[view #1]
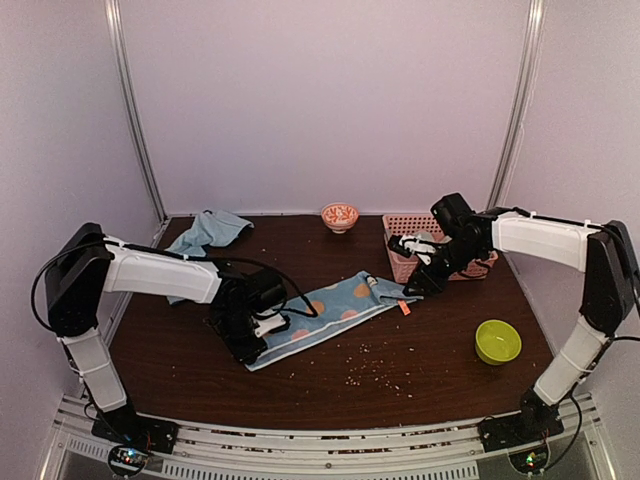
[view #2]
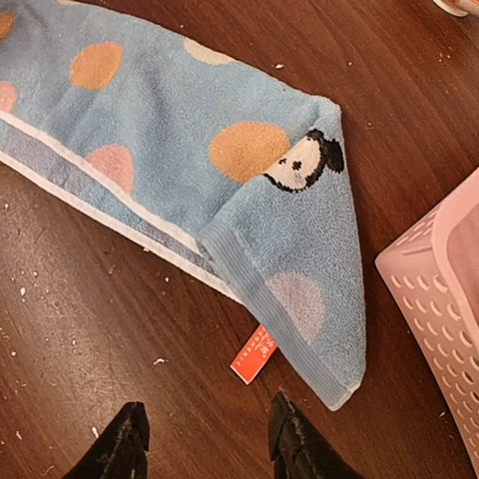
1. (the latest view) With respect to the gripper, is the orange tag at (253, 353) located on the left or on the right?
right
